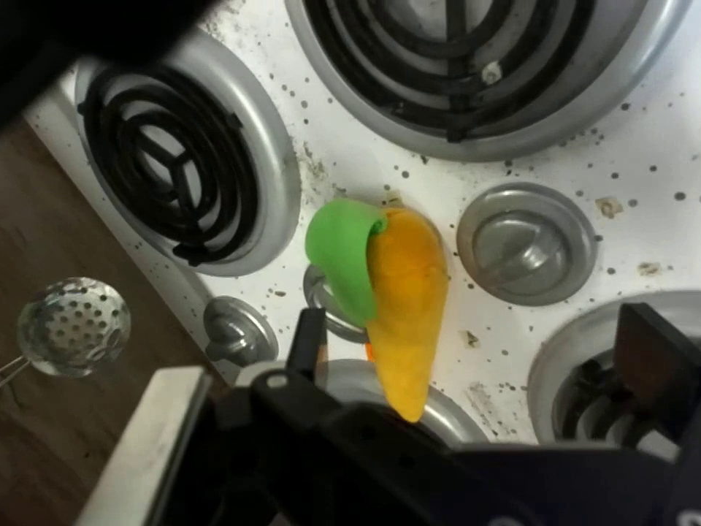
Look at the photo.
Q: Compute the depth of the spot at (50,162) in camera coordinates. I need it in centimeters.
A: 32.9
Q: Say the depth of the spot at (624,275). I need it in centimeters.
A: 18.9
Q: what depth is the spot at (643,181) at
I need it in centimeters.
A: 17.1
